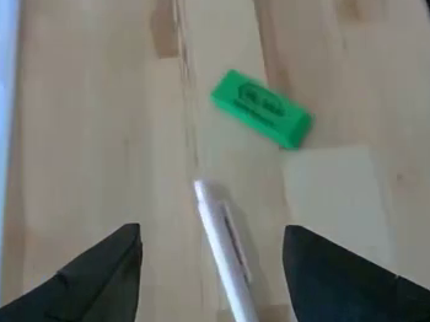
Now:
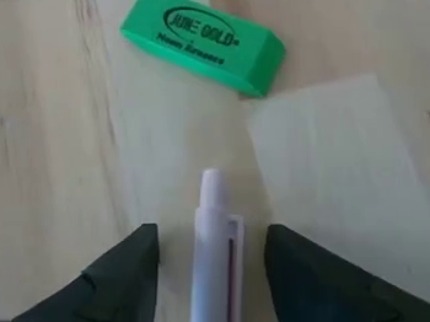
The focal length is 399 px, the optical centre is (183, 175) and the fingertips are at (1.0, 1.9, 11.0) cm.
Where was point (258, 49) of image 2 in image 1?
[296, 122]
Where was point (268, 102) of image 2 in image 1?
[298, 154]
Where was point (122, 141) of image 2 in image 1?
[203, 165]
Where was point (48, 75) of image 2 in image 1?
[160, 114]
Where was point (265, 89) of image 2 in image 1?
[298, 145]
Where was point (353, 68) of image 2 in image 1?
[353, 137]
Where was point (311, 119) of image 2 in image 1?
[323, 169]
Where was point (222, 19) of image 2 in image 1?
[276, 98]
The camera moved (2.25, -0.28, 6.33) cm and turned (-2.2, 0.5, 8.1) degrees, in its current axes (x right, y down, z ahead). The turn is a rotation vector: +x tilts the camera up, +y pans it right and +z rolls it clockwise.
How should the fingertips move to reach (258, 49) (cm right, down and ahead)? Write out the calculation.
Match in image 1: (296, 122)
Lens distortion: small
Corrected for the turn = (296, 122) rotated by (2.2, -0.5, -8.1) degrees = (283, 91)
Disparity in y = 91 - 49 = 42 px
Pixels from centre = 91 - 175 = -84 px
Depth = (focal length × move down - pixels from centre × move ahead) / disparity = (399 × (-0.28) - (-84) × 6.33) / 42 = (-111.72 - (-531.72)) / 42 = 420 / 42 = 10.0 cm
Right of the camera = (x - centre x) × depth / focal length = (258 - 183) × 10.0 / 399 = 1.9 cm
Down from the camera = (y - centre y) × depth / focal length = (49 - 175) × 10.0 / 399 = -3.2 cm
From the fingertips = (right, down, depth) - fingertips = (1.9, -3.2, 10.0) - (1.0, 1.9, 11.0) = (0.9, -5.1, -1.0) cm
Would closing now pinch that exact spot? no
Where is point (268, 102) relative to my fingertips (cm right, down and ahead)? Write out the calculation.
Match in image 1: (298, 154)
Lens distortion: small
Corrected for the turn = (298, 154) rotated by (2.2, -0.5, -8.1) degrees = (289, 123)
Disparity in x = 289 - 268 = 21 px
Pixels from centre = 289 - 183 = 106 px
Depth = (focal length × move right - pixels from centre × move ahead) / disparity = (399 × 2.25 - 106 × 6.33) / 21 = (897.75 - 670.98) / 21 = 226.77 / 21 = 10.8 cm
Right of the camera = (x - centre x) × depth / focal length = (268 - 183) × 10.8 / 399 = 2.3 cm
Down from the camera = (y - centre y) × depth / focal length = (102 - 175) × 10.8 / 399 = -2.0 cm
From the fingertips = (right, down, depth) - fingertips = (2.3, -2.0, 10.8) - (1.0, 1.9, 11.0) = (1.3, -3.9, -0.2) cm
Would closing now pinch that exact spot? no
